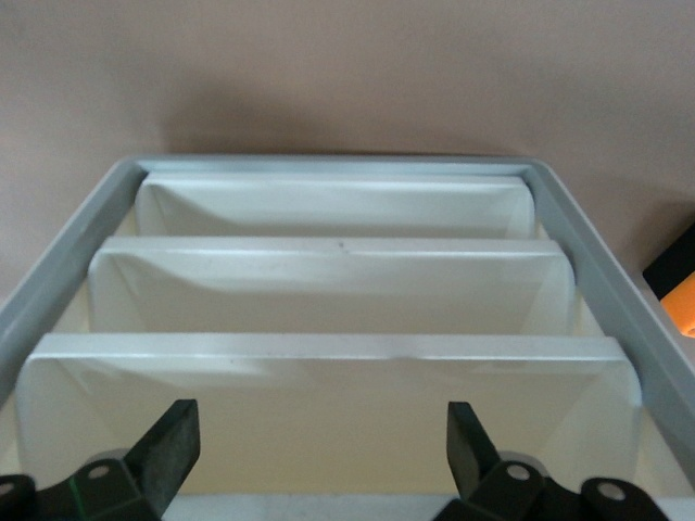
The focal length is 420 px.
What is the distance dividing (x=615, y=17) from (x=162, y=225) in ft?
0.967

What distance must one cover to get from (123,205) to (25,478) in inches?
7.34

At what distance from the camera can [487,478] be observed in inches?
4.08

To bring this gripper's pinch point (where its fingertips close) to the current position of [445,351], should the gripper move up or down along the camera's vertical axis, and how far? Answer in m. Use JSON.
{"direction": "up", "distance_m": 0.026}

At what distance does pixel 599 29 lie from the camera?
9.06 inches

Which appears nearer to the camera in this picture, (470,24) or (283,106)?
(470,24)

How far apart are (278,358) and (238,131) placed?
17.3 centimetres

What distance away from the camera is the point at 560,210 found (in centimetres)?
23.9

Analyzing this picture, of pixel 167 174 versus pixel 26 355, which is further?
pixel 167 174

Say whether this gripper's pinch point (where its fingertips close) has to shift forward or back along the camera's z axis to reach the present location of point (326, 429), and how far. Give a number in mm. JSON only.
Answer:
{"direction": "forward", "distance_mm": 30}

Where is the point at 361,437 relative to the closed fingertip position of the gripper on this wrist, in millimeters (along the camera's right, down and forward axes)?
(15, 19, 32)

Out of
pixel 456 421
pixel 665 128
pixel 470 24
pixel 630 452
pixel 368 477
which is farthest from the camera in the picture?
pixel 665 128

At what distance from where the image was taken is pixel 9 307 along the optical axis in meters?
0.179

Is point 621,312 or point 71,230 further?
point 71,230

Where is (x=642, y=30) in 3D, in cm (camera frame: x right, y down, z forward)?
(16.0, -12.9, 23.0)

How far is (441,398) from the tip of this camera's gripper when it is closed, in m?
0.054

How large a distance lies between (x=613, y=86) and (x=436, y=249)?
0.494 feet

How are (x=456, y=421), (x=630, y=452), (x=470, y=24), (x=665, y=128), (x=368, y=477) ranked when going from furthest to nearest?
1. (x=665, y=128)
2. (x=470, y=24)
3. (x=368, y=477)
4. (x=630, y=452)
5. (x=456, y=421)

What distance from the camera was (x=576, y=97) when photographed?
0.836 ft

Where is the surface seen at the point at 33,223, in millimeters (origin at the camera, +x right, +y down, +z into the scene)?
(-260, -34, 341)

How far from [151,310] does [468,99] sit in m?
0.232

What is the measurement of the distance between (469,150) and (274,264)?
0.499 feet

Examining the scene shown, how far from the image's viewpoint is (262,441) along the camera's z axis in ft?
0.654

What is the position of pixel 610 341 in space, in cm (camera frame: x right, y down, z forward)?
(11.3, 3.3, 18.2)

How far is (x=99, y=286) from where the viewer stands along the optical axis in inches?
8.57

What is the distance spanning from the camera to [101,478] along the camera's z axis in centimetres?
10.1

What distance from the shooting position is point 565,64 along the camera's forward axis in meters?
0.243
